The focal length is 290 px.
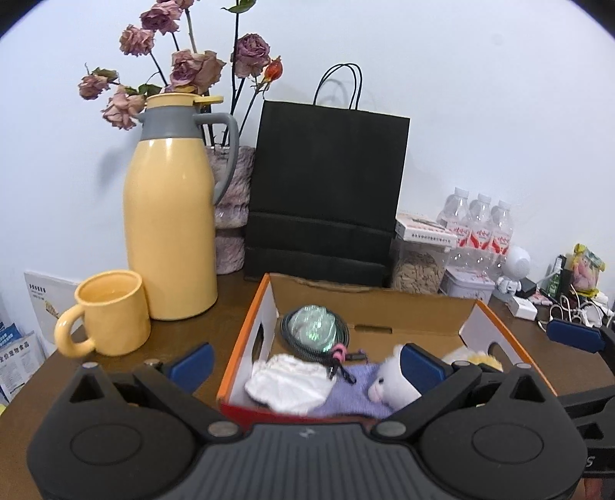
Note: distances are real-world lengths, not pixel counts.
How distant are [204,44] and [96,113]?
33.9cm

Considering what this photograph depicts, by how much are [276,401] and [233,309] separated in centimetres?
23.0

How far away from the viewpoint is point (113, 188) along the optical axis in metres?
0.574

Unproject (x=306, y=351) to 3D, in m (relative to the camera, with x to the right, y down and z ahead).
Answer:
(-0.002, 0.086, 0.325)

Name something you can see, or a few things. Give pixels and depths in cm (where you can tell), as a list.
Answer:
- iridescent ball [312,327]: 33.5 cm
- cardboard box [407,307]: 40.0 cm
- table [230,292]: 47.7 cm
- pink tie [338,351]

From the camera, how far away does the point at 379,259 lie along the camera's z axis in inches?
19.60

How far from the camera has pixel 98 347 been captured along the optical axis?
0.279 meters

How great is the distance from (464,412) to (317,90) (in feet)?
1.839

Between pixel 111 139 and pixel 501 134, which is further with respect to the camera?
pixel 111 139

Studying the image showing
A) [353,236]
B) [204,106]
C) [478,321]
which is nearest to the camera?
[204,106]

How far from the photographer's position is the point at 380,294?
39.2cm

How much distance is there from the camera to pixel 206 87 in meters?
0.336

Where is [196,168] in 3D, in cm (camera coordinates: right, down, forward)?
(-14.4, -14.2, 33.1)

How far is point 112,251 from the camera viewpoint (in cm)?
64.1

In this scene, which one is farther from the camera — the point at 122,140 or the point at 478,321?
the point at 122,140

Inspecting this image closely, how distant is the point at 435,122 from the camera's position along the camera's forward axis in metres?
0.491

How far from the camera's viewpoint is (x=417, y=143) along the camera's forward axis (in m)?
0.515

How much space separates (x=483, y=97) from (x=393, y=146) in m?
0.313
